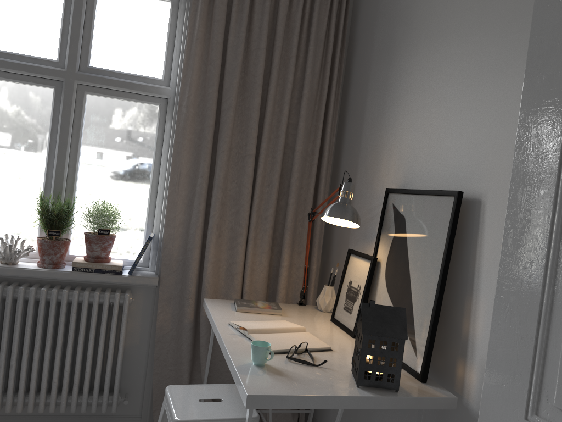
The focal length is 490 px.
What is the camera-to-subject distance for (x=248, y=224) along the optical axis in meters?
2.52

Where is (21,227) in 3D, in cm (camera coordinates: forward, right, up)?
(248, -132, -9)

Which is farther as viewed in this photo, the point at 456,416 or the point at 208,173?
the point at 208,173

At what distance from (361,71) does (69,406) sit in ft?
7.46

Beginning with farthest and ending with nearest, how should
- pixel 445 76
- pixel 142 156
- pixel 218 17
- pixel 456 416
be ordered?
1. pixel 142 156
2. pixel 218 17
3. pixel 445 76
4. pixel 456 416

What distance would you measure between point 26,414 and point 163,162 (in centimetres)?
143

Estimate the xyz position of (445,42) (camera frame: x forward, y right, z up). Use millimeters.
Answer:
(1787, 606, 613)

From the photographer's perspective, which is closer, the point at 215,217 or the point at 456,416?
the point at 456,416

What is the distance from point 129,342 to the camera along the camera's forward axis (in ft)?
8.31

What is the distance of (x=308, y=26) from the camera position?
260cm

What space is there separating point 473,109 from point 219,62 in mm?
1332

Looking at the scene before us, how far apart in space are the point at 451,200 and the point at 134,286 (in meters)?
1.67

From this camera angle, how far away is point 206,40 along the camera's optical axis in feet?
8.10

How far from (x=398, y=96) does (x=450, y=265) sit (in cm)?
83

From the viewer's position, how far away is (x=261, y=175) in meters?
2.52

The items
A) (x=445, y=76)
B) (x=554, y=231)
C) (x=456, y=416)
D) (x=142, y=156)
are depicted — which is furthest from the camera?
(x=142, y=156)

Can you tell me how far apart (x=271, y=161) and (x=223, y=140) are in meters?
0.29

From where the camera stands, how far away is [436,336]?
5.39 feet

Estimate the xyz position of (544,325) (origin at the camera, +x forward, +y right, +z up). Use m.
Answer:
(1.05, 0.57, -0.25)

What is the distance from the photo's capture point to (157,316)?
8.17 ft

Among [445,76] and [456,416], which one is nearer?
[456,416]

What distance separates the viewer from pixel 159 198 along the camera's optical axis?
8.52 feet

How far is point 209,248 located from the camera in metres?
2.43
